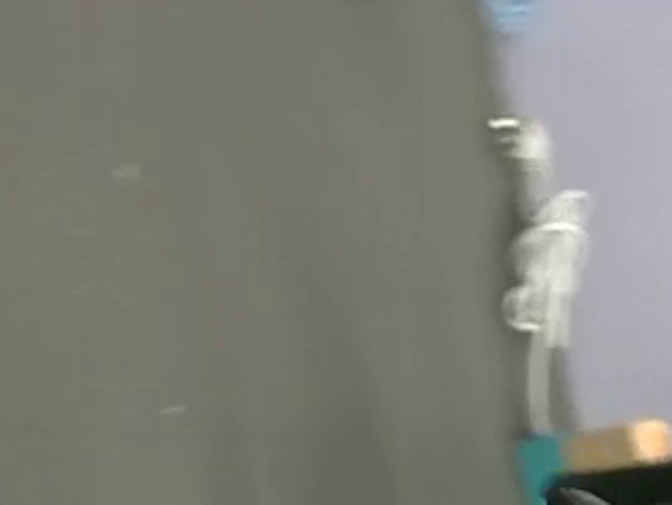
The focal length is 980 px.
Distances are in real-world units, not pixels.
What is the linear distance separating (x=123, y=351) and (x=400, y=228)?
0.985 ft

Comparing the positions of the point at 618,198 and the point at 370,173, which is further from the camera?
the point at 618,198

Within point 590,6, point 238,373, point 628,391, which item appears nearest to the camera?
point 238,373

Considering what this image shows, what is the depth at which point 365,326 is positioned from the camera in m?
0.578

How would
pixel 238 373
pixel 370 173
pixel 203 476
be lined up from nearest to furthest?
pixel 203 476 → pixel 238 373 → pixel 370 173

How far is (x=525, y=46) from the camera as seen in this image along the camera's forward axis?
95.5cm

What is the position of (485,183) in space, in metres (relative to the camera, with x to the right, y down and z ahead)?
(0.121, -0.054, 0.828)

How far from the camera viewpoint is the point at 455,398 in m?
0.655

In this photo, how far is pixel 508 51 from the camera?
0.964 m

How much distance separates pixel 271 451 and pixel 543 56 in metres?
0.596

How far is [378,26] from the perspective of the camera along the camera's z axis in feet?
2.416

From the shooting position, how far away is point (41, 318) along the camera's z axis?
362 mm

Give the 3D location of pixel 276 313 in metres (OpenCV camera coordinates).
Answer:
(-0.031, 0.032, 0.500)

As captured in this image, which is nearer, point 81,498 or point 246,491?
point 81,498

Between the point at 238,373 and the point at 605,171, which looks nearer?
the point at 238,373

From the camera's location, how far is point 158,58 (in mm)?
483

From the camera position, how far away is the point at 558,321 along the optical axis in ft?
2.823

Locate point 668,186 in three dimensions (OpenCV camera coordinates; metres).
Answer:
(0.278, -0.053, 0.863)

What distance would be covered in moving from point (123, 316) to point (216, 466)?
0.258 ft

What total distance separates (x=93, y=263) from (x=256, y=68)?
20.5 cm

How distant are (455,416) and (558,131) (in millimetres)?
370

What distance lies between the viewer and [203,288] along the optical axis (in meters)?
0.456

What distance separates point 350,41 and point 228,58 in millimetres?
164
